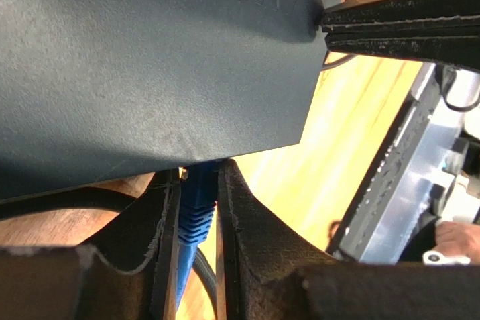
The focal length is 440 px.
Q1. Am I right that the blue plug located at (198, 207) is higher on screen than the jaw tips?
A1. no

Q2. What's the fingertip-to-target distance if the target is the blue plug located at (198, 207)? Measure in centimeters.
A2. 1.5 cm

